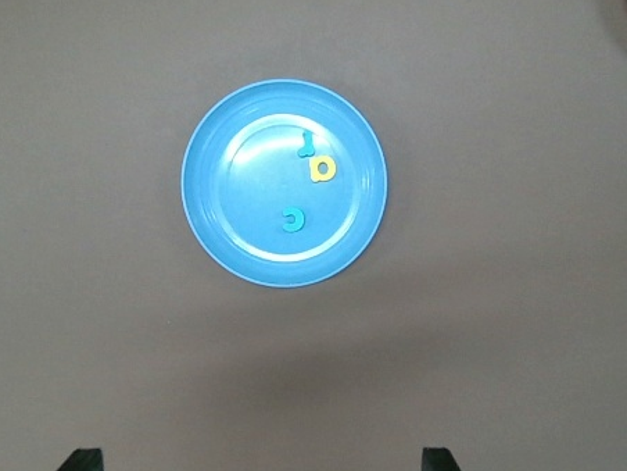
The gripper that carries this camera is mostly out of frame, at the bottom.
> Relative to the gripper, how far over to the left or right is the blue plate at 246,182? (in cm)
Left by 4.2 cm.
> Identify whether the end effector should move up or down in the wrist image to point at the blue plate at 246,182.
Up.
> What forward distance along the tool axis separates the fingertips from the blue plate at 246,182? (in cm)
~38.0 cm.
